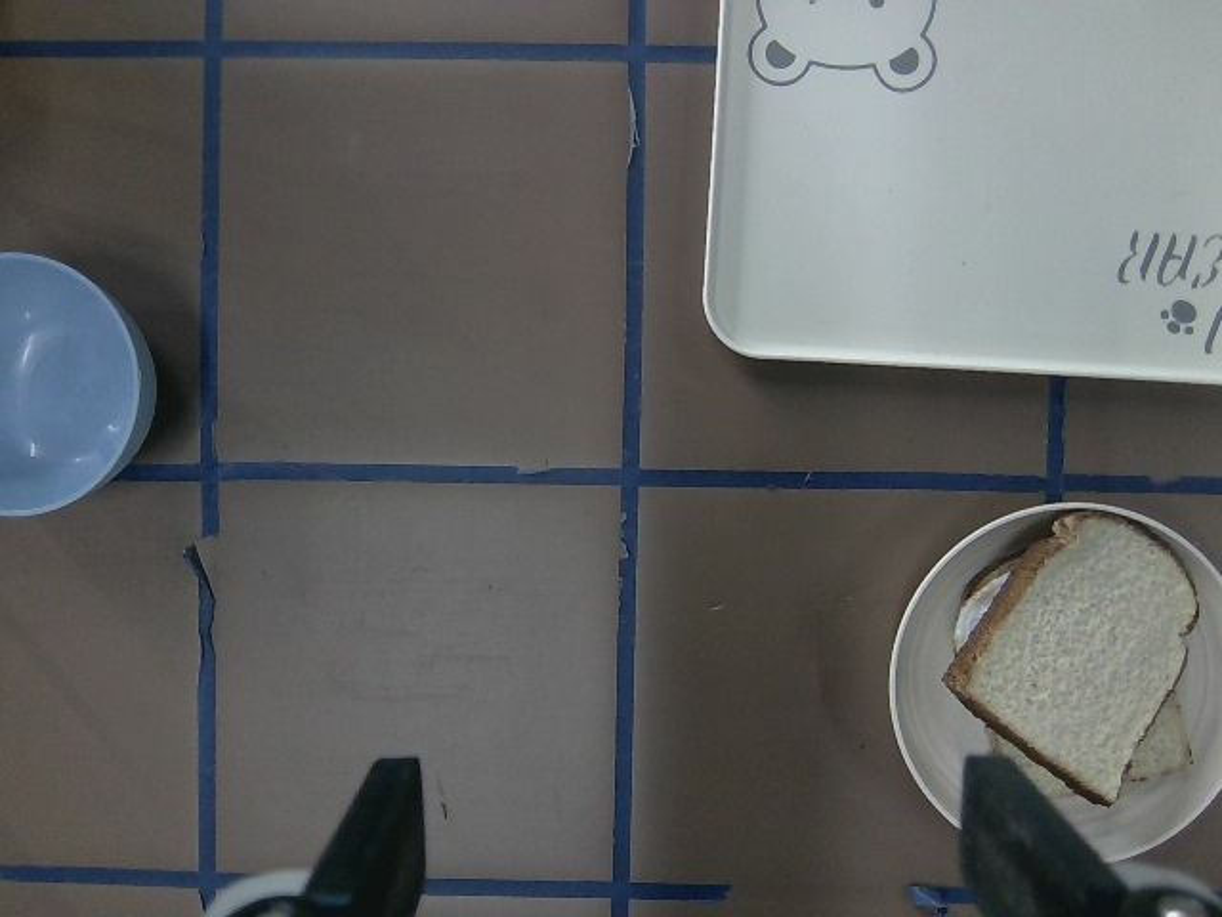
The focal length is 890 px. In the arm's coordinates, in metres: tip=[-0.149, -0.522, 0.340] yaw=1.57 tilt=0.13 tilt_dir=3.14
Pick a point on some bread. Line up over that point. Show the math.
Bread: pixel (1072, 663)
Where the gripper would land: (644, 574)
Gap right in the picture ≈ 0.222 m
Gap up in the picture ≈ -0.047 m
Picture right, in the arm's axes = (cos(yaw), sin(yaw)) = (cos(1.57), sin(1.57)) = (0.001, 1.000)
Picture up, in the arm's axes = (-sin(yaw), cos(yaw)) = (-1.000, 0.001)
Move = gap right × picture right + gap up × picture up = 0.222 × (0.001, 1.000) + (-0.047) × (-1.000, 0.001) = (0.047, 0.222) m
Goal = tip + move = (-0.149, -0.522) + (0.047, 0.222) = (-0.102, -0.300) m
Length of the move = √(0.047² + 0.222²) = 0.227 m
Already lined up (within 0.02 m)? 0.227 ≥ 0.02, so no
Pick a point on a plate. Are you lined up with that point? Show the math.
Plate: pixel (940, 734)
Where the gripper would land: (644, 574)
Gap right in the picture ≈ 0.165 m
Gap up in the picture ≈ -0.093 m
Picture right, in the arm's axes = (cos(yaw), sin(yaw)) = (cos(1.57), sin(1.57)) = (0.001, 1.000)
Picture up, in the arm's axes = (-sin(yaw), cos(yaw)) = (-1.000, 0.001)
Move = gap right × picture right + gap up × picture up = 0.165 × (0.001, 1.000) + (-0.093) × (-1.000, 0.001) = (0.093, 0.165) m
Goal = tip + move = (-0.149, -0.522) + (0.093, 0.165) = (-0.056, -0.357) m
Length of the move = √(0.093² + 0.165²) = 0.189 m
Lined up (within 0.02 m)? 0.189 ≥ 0.02, so no
